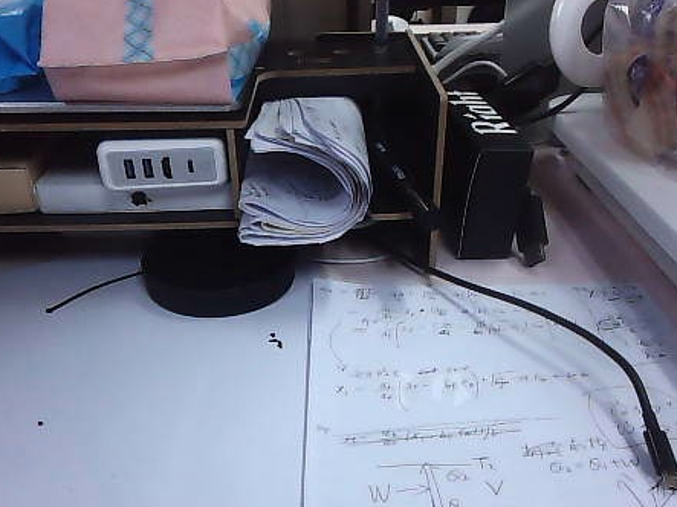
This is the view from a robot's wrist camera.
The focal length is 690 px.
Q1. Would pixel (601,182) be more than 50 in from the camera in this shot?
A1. No

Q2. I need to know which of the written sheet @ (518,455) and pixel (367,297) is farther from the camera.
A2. Pixel (367,297)

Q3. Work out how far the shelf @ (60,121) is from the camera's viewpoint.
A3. 16.3 in

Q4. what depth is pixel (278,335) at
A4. 16.1 in

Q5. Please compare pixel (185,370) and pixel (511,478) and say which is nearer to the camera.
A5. Pixel (511,478)

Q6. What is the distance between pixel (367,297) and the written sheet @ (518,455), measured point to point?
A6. 6.2 in

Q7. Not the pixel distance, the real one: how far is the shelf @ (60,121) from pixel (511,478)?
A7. 12.5 in

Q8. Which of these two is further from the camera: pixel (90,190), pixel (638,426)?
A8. Pixel (90,190)

